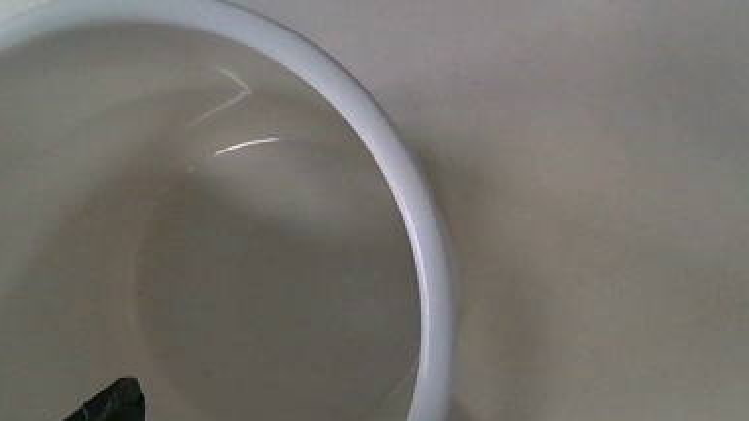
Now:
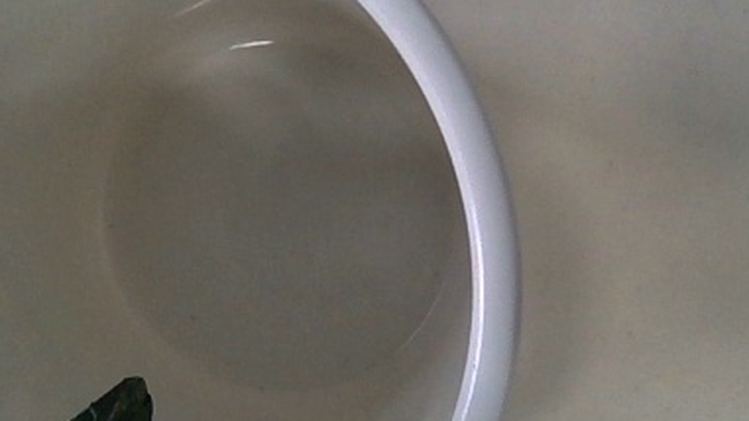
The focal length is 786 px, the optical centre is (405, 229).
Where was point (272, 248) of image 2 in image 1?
[274, 315]
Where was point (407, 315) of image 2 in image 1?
[391, 374]
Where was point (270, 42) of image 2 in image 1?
[274, 139]
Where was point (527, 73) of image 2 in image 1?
[494, 166]
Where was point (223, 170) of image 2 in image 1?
[233, 246]
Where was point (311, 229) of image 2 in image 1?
[308, 298]
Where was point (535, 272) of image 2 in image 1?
[502, 337]
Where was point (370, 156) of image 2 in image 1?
[360, 235]
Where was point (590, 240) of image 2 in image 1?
[549, 309]
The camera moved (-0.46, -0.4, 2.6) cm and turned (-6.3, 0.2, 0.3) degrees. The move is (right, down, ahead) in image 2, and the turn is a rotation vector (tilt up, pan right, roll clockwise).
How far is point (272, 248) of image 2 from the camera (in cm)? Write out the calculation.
Match in image 1: (274, 315)
Lens distortion: small
With the camera's turn undone = (274, 315) rotated by (6.3, -0.2, -0.3) degrees = (272, 229)
Shift in y = 229 - 248 = -19 px
Pixels from centre = 229 - 229 = 0 px
Depth = (focal length * move down - pixels from centre * move ahead) / shift = (786 * (-0.4) - 0 * 2.6) / (-19) = (-314.4 - 0) / (-19) = -314.4 / (-19) = 16.5 cm
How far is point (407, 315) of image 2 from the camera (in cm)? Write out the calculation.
Match in image 1: (391, 374)
Lens distortion: small
With the camera's turn undone = (391, 374) rotated by (6.3, -0.2, -0.3) degrees = (389, 286)
Shift in y = 286 - 315 = -29 px
Pixels from centre = 286 - 229 = 57 px
Depth = (focal length * move down - pixels from centre * move ahead) / shift = (786 * (-0.4) - 57 * 2.6) / (-29) = (-314.4 - 148.2) / (-29) = -462.6 / (-29) = 16.0 cm
